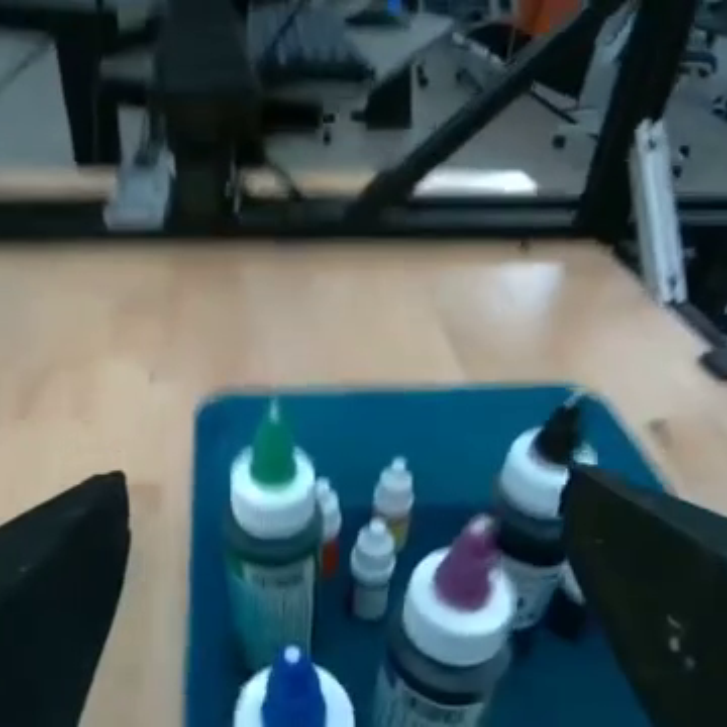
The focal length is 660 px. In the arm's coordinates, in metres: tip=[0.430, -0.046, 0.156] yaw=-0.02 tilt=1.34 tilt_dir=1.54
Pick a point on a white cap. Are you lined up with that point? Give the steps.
White cap: at (392, 495)
Where the gripper would land if lowered vertically: (315, 667)
Error right in the image ≈ 0.040 m
Error up in the image ≈ 0.113 m
Image right, in the arm's axes = (cos(yaw), sin(yaw)) = (cos(-0.02), sin(-0.02)) = (1.000, -0.020)
Image up, in the arm's axes = (-sin(yaw), cos(yaw)) = (0.020, 1.000)
Move = error right × image right + error up × image up = 0.040 × (1.000, -0.020) + 0.113 × (0.020, 1.000) = (0.042, 0.112) m
Goal = tip + move = (0.430, -0.046) + (0.042, 0.112) = (0.472, 0.066) m
Length of the move = √(0.042² + 0.112²) = 0.120 m
Lined up (within 0.02 m)? 0.120 ≥ 0.02, so no
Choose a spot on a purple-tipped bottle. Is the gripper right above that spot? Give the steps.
Purple-tipped bottle: at (447, 635)
Where the gripper would land if lowered vertically: (315, 667)
Error right in the image ≈ 0.035 m
Error up in the image ≈ 0.020 m
Image right, in the arm's axes = (cos(yaw), sin(yaw)) = (cos(-0.02), sin(-0.02)) = (1.000, -0.020)
Image up, in the arm's axes = (-sin(yaw), cos(yaw)) = (0.020, 1.000)
Move = error right × image right + error up × image up = 0.035 × (1.000, -0.020) + 0.020 × (0.020, 1.000) = (0.035, 0.019) m
Goal = tip + move = (0.430, -0.046) + (0.035, 0.019) = (0.465, -0.027) m
Length of the move = √(0.035² + 0.019²) = 0.040 m
Lined up (within 0.02 m)? 0.040 ≥ 0.02, so no
